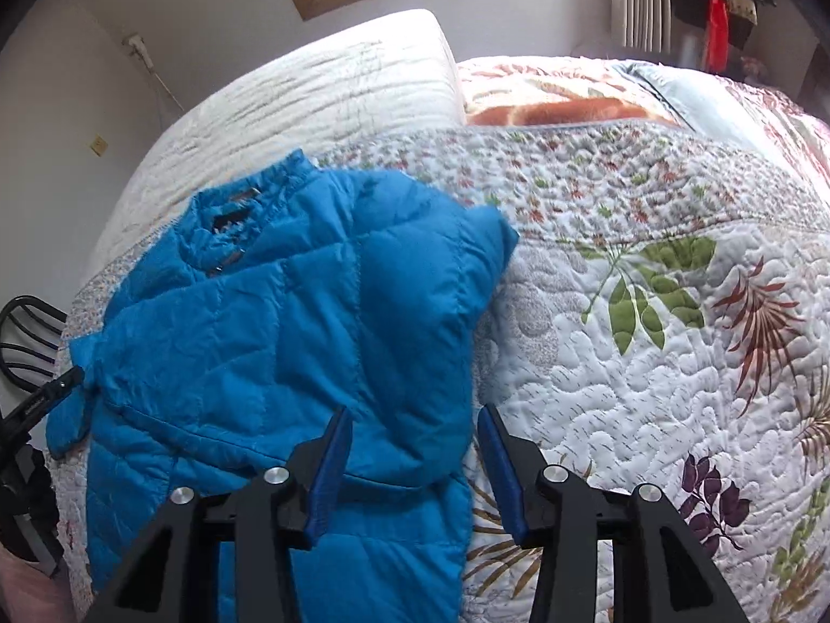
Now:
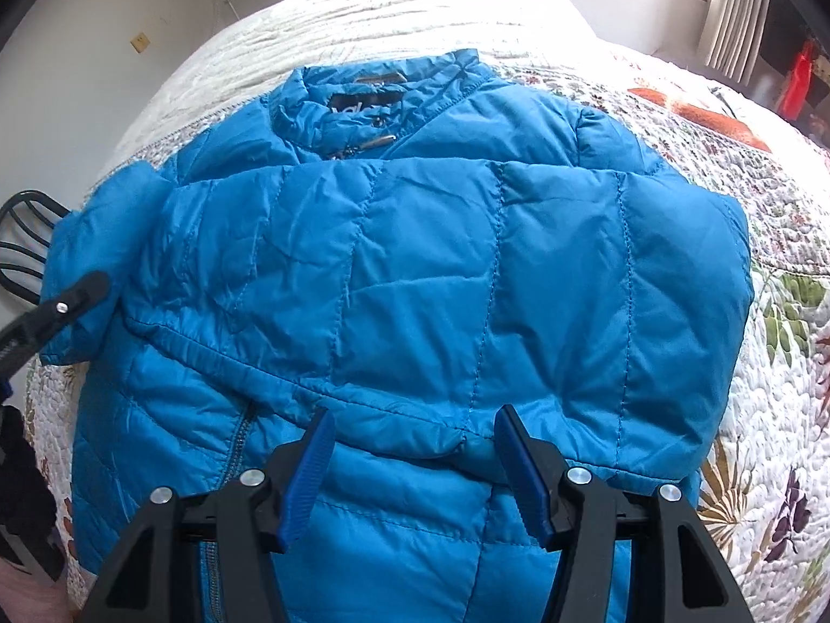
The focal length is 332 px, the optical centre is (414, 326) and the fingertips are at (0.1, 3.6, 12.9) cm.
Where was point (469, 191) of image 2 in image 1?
[265, 290]
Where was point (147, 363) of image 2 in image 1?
[122, 430]
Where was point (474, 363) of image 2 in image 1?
[263, 405]
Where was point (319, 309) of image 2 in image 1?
[194, 383]
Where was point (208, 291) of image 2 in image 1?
[144, 378]
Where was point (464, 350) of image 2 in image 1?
[258, 398]
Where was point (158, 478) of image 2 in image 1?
[133, 505]
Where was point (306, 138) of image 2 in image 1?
[197, 261]
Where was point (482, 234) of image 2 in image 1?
[268, 320]
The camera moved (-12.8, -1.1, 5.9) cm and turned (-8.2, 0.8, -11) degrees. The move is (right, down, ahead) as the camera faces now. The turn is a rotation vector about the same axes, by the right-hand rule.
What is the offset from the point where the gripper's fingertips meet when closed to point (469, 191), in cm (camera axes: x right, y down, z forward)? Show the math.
Match in image 1: (265, 290)
Lens distortion: too large to triangulate
Depth ~ 15.4 cm
Right of the camera ~ 2.7 cm
Down from the camera ~ -6.7 cm
From the fingertips = (right, down, depth) - fingertips = (2.7, -6.7, 15.4) - (0.1, 3.6, 12.9) = (2.6, -10.3, 2.5) cm
If I closed now, would that point be between the fingertips? no
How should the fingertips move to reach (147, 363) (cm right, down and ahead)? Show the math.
Match in image 1: (122, 430)
Lens distortion: too large to triangulate
Depth ~ 16.9 cm
Right of the camera ~ -18.1 cm
Down from the camera ~ 2.5 cm
From the fingertips = (right, down, depth) - fingertips = (-18.1, 2.5, 16.9) - (0.1, 3.6, 12.9) = (-18.2, -1.1, 4.0) cm
If I closed now, would that point be between the fingertips? no
